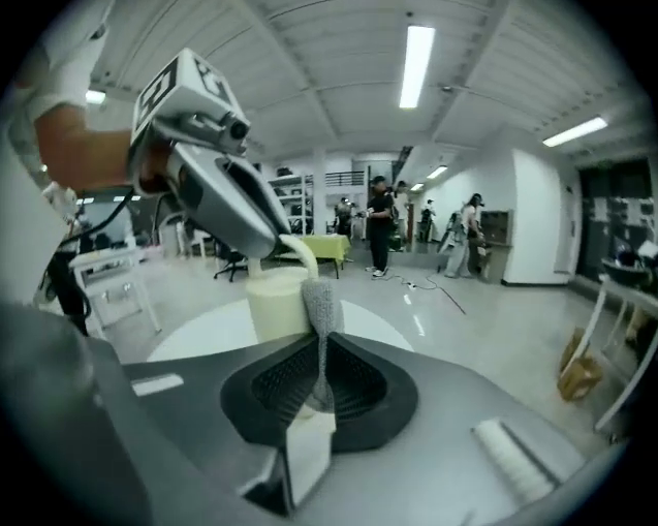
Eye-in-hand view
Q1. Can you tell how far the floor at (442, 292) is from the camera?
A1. 1.87 m

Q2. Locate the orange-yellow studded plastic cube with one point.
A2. Not found

